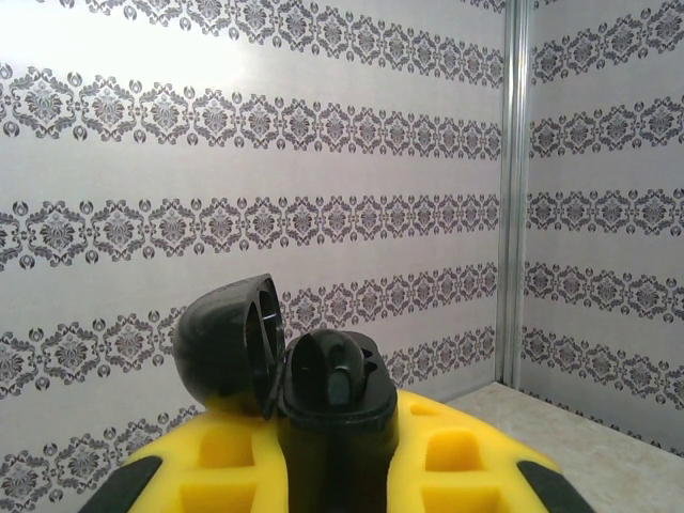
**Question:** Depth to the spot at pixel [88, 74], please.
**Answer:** 17.7in

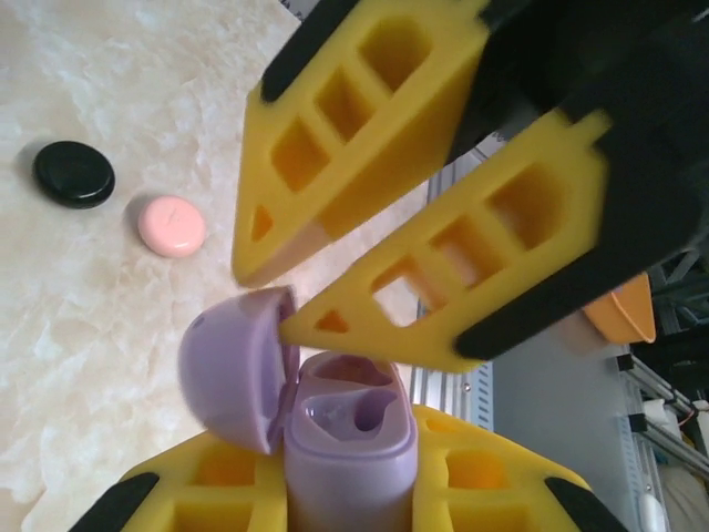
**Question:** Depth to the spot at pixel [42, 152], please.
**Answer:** 11.2in

